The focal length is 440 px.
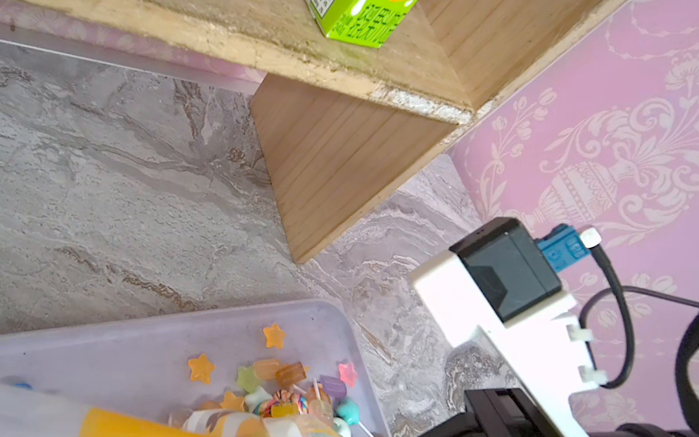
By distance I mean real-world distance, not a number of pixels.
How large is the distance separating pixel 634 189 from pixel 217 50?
65.2 centimetres

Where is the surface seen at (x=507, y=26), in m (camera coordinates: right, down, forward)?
(0.091, -0.108, 0.302)

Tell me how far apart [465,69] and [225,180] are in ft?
0.78

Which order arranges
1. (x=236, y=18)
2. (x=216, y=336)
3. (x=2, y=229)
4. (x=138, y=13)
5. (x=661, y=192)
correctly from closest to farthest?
(x=138, y=13)
(x=236, y=18)
(x=2, y=229)
(x=216, y=336)
(x=661, y=192)

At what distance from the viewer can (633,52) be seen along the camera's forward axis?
0.69m

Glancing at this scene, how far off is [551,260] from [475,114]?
150 millimetres

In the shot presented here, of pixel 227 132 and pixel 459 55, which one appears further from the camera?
pixel 227 132

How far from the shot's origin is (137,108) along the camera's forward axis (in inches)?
15.92

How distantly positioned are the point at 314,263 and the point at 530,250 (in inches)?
11.86

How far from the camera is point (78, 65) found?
383 mm

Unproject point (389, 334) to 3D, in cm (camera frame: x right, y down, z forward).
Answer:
(3.8, 11.8, 48.1)

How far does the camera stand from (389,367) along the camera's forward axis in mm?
457

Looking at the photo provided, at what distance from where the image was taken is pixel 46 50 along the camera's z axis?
14.45 inches

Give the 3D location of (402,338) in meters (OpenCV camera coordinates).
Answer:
(0.052, 0.124, 0.490)

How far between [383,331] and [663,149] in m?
0.44

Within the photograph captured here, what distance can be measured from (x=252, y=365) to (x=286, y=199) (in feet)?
0.56

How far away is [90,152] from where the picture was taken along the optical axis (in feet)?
1.14

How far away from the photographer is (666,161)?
0.66 meters

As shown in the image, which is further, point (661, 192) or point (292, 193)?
point (661, 192)

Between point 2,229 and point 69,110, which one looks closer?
point 2,229

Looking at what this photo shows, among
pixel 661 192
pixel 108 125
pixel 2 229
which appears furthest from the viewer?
pixel 661 192

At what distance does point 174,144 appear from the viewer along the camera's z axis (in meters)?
0.41

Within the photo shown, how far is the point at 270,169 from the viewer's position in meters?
0.48
